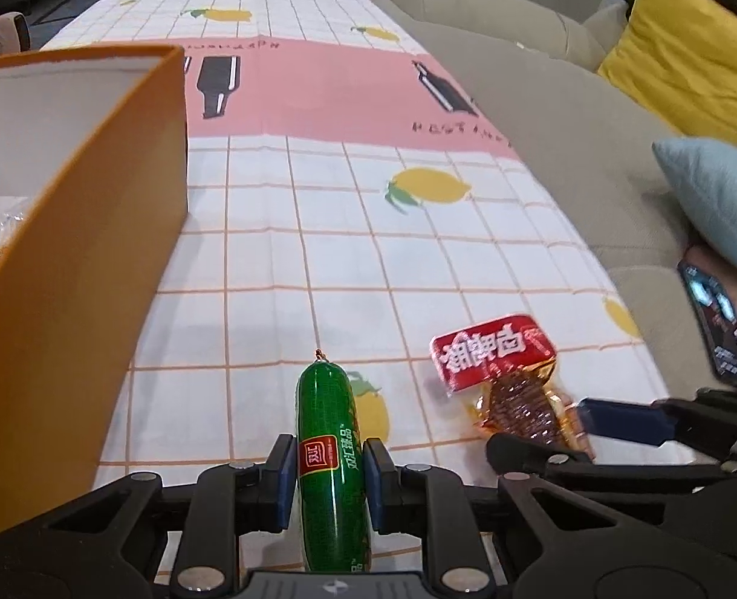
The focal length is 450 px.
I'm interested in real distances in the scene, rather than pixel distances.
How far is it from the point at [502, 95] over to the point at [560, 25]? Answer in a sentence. Going straight from the point at [502, 95] to the point at [560, 25] covers 70.5cm.
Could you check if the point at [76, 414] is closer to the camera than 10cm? No.
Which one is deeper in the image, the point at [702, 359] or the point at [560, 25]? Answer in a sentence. Out of the point at [560, 25] and the point at [702, 359], the one further from the camera is the point at [560, 25].
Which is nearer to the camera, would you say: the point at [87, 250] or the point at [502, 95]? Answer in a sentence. Of the point at [87, 250] and the point at [502, 95], the shallower in depth is the point at [87, 250].
